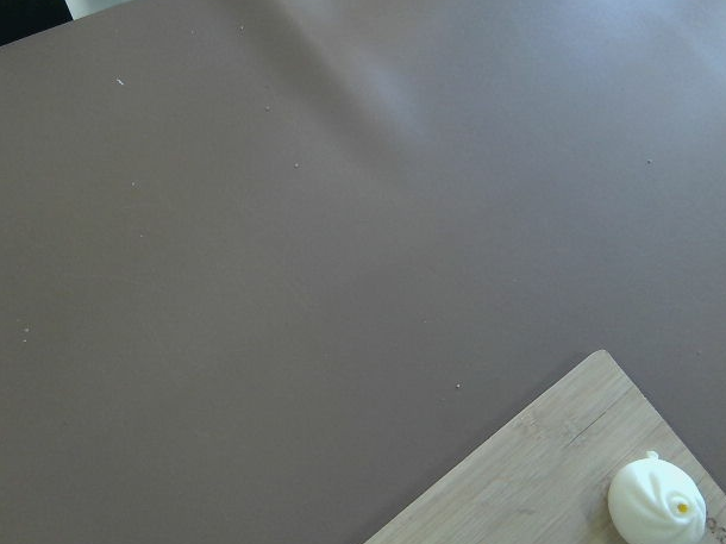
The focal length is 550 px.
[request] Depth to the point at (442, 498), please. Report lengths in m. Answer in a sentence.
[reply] The distance between the lens and the point at (442, 498) is 0.354 m.
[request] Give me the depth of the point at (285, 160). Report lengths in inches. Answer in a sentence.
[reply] The estimated depth of the point at (285, 160) from the camera is 17.4 in.
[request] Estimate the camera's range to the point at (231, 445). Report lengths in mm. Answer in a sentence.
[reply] The distance from the camera to the point at (231, 445) is 360 mm.
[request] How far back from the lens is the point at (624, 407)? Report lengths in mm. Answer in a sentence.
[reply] From where the picture was taken, the point at (624, 407) is about 393 mm away.
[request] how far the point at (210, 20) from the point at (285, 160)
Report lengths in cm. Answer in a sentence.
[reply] The straight-line distance between the point at (210, 20) and the point at (285, 160) is 15.1 cm.
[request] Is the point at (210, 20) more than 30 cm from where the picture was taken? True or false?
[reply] True.
